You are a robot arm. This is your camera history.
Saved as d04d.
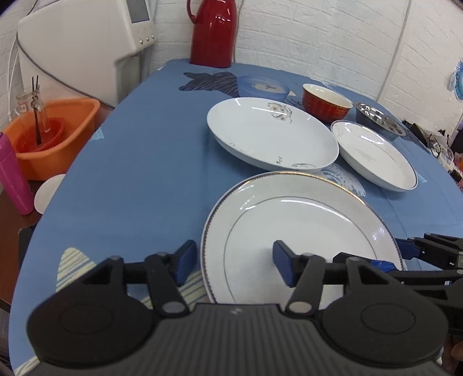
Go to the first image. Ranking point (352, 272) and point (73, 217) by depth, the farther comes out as point (73, 217).
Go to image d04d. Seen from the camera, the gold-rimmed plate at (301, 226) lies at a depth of 0.192 metres.
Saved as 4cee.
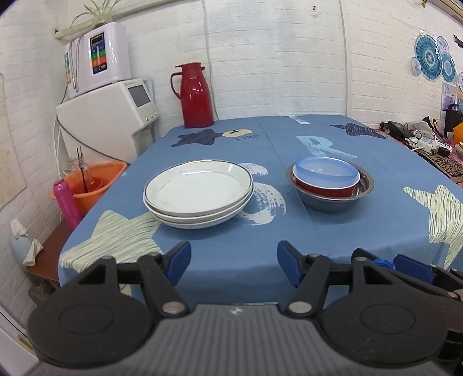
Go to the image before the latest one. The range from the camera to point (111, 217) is 0.176 metres.
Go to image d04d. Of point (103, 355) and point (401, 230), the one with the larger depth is point (401, 230).
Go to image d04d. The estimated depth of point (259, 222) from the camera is 0.185 metres.
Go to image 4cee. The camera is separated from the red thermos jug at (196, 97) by 0.849 metres.
